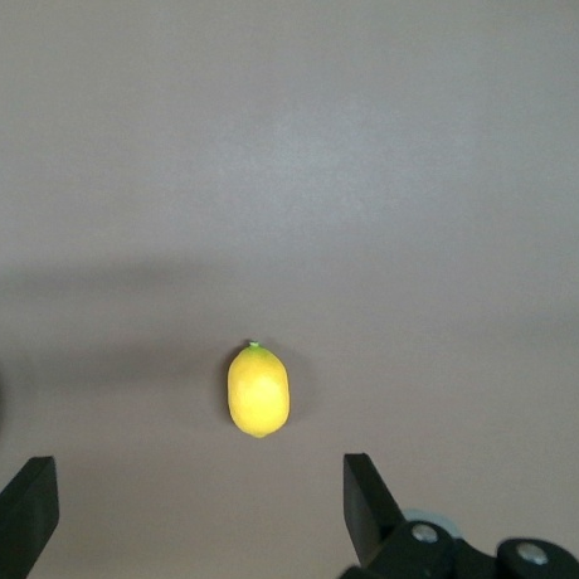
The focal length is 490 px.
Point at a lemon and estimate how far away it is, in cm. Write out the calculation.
Location: (257, 373)
Opposite edges: (258, 344), (258, 437)
Size in pixels = 437 − 344 = 93 px
Physical size ≈ 8.8 cm
Distance from the camera = focal length × physical size / size in pixels = 490 × 8.8 / 93 = 46.4 cm
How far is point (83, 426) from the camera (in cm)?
51.4
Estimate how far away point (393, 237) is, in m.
0.491
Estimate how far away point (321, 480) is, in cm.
52.5
